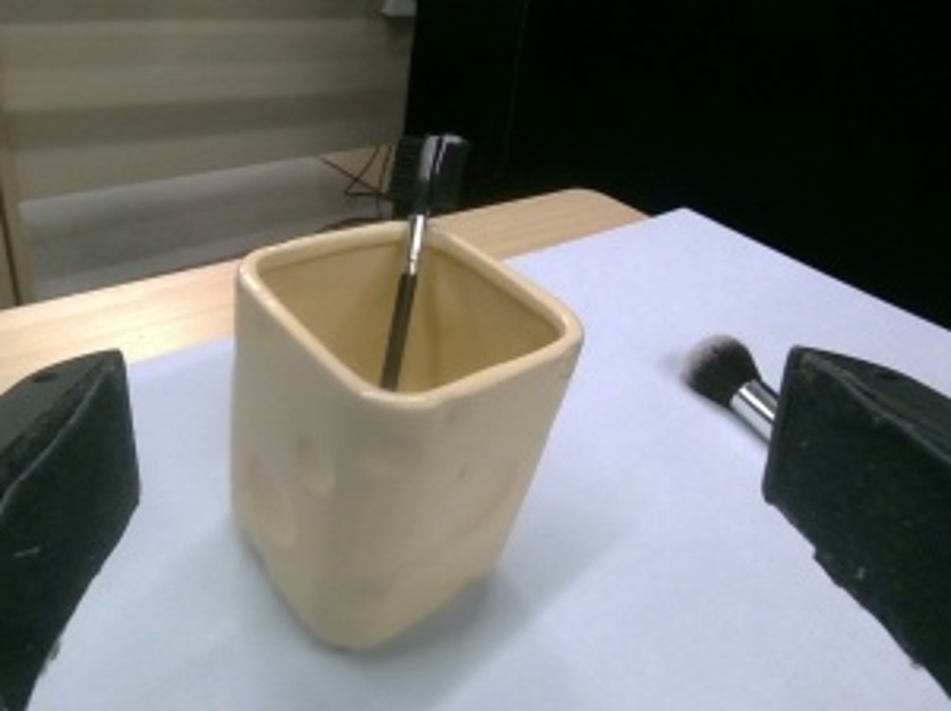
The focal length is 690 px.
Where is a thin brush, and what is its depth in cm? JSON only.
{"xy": [721, 371], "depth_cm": 35.8}
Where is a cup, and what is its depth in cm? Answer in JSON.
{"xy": [380, 475], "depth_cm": 16.9}
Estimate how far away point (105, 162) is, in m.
1.416
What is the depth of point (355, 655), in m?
0.219
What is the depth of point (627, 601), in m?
0.251
